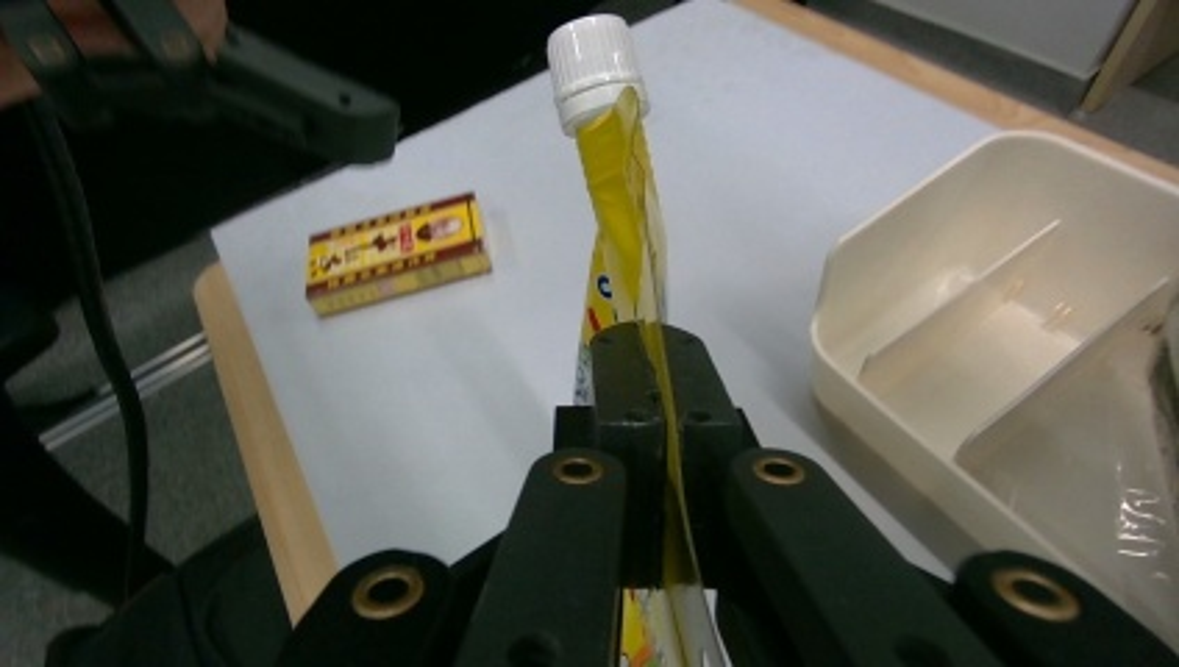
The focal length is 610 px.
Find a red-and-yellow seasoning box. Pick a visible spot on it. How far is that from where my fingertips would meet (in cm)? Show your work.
Where the fingertips would meet: pixel (635, 368), depth ~ 11.2 cm
Red-and-yellow seasoning box: pixel (407, 251), depth ~ 39.9 cm
Forward = object depth - fingertip depth = 39.9 - 11.2 = 28.7 cm
Right of the fingertips ~ -12.8 cm
Down from the fingertips ~ -6.1 cm
Straight-line distance = sqrt(forward**2 + right**2 + down**2) = sqrt(28.7**2 + (-12.8)**2 + (-6.1)**2) = 32.0 cm
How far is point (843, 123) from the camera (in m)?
0.439
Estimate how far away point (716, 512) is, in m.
0.079
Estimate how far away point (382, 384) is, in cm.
36.5
